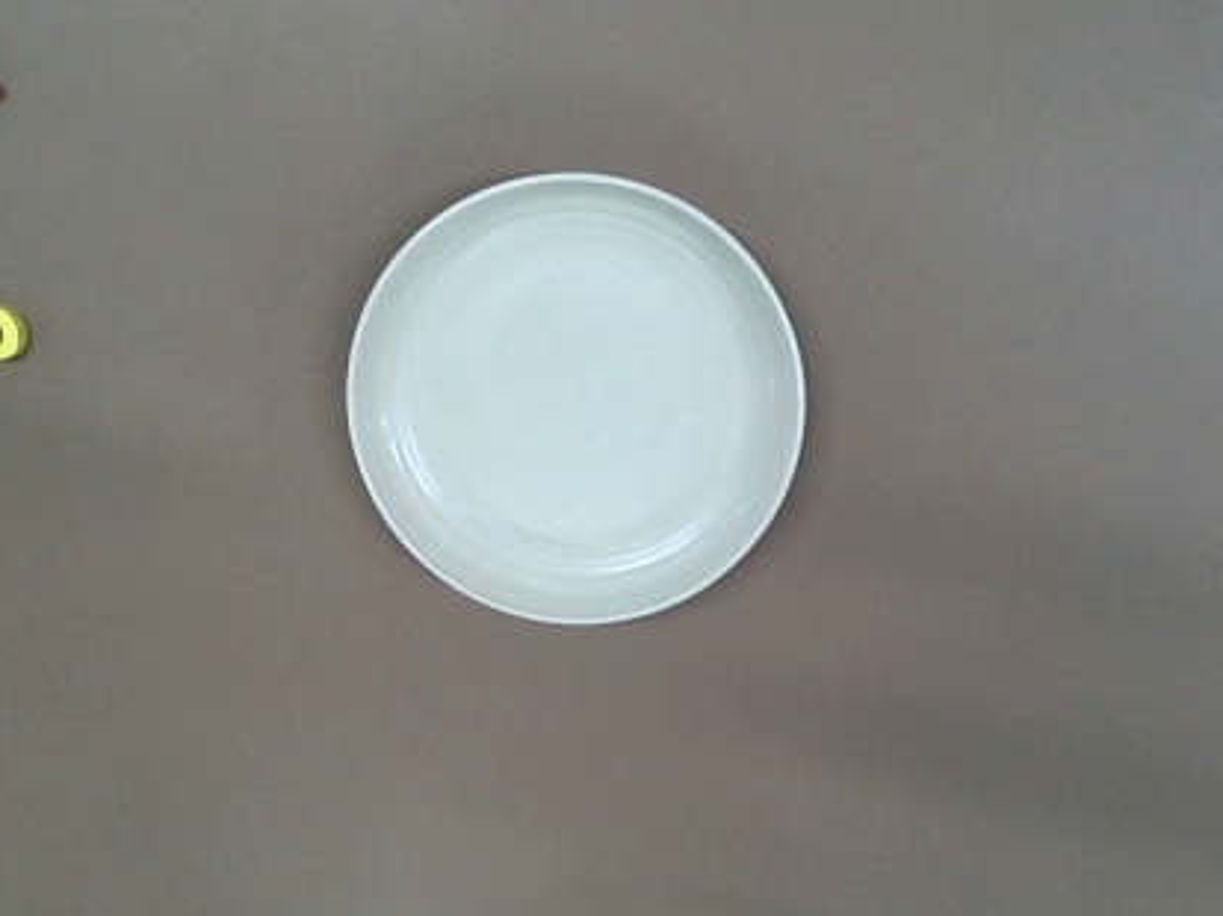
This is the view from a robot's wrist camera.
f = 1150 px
(1) 450 millimetres wide hole, the beige plate pass or not
(yes/no)
Solution: yes
(2) Please report the distance between the lens and the beige plate. Measure in mm.
Solution: about 513 millimetres
